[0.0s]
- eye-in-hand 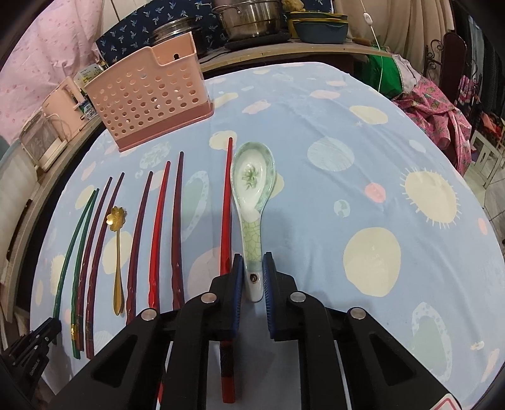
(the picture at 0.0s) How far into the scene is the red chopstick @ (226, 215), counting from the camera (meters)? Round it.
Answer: 0.15 m.
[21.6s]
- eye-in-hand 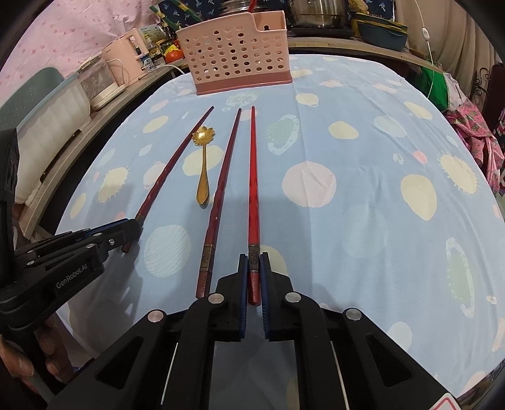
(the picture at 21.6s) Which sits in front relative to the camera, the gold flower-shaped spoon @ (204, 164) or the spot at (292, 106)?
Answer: The gold flower-shaped spoon @ (204, 164).
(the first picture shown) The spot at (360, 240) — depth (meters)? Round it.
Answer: 0.12 m.
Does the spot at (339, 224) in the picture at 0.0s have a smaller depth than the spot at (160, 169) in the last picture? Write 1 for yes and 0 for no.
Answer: 1
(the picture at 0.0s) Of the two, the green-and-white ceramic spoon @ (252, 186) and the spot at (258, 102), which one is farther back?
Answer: The spot at (258, 102).
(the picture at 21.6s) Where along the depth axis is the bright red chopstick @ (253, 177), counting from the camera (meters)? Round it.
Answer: 0.17 m.
